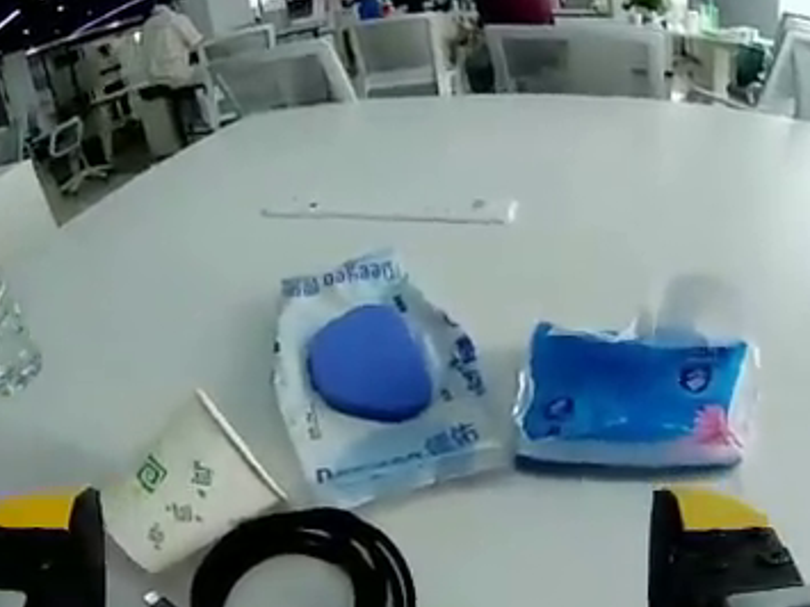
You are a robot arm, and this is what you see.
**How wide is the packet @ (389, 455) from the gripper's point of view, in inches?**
5.3 inches

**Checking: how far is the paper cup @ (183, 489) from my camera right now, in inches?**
8.1 inches

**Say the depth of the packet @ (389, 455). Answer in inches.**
10.1 inches

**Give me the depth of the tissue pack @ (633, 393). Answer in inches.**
9.2 inches

